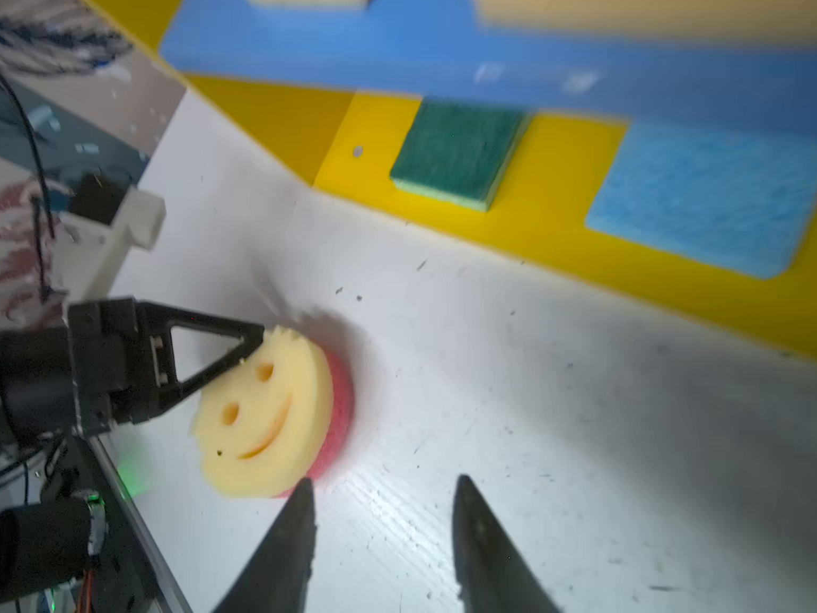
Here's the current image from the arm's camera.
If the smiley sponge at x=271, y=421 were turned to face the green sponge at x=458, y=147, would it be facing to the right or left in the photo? right
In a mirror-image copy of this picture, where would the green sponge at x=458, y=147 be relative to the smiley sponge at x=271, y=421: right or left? left
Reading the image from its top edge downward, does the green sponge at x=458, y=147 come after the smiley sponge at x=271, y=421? no
